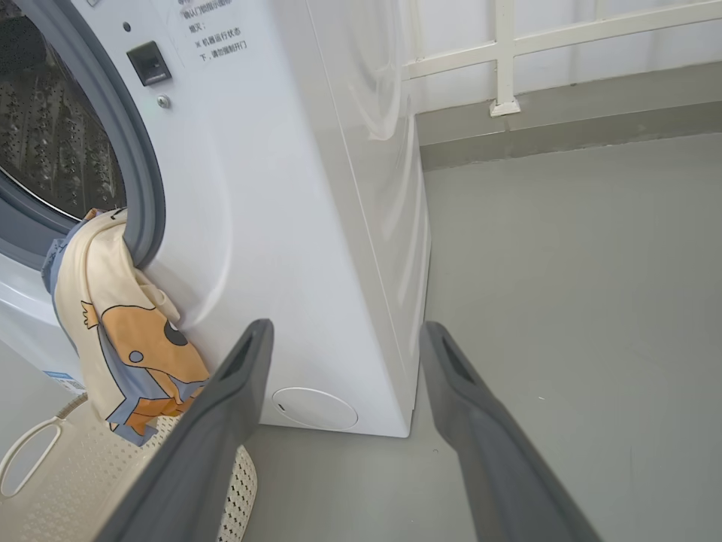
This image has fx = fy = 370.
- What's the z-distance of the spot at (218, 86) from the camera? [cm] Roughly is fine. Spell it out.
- nineteen centimetres
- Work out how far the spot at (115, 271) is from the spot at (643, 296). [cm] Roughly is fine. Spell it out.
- sixty-five centimetres
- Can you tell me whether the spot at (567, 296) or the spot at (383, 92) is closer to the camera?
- the spot at (383, 92)
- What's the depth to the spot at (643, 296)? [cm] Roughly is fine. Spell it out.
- fifty-two centimetres
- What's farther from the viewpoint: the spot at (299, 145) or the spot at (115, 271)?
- the spot at (115, 271)
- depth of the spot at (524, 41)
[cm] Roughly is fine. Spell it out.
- eighty-one centimetres
